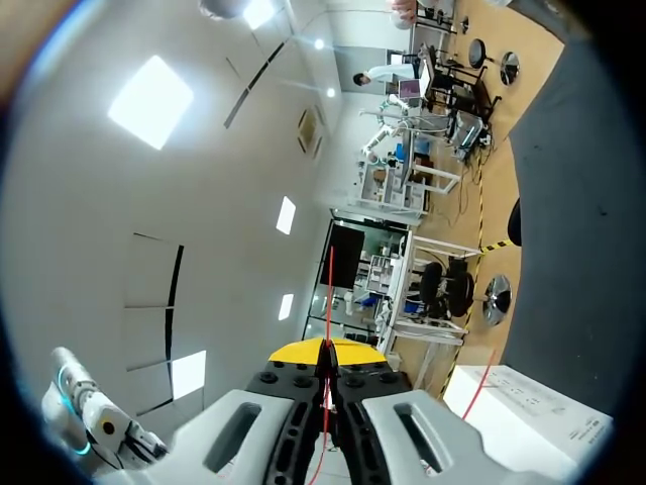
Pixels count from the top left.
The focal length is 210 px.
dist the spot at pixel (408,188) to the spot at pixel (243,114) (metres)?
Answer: 3.457 m
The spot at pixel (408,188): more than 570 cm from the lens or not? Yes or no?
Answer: no
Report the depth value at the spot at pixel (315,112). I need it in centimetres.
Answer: 363.4 cm
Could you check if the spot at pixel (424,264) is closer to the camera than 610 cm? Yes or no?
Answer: yes
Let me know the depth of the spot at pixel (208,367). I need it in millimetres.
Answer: 2160 mm
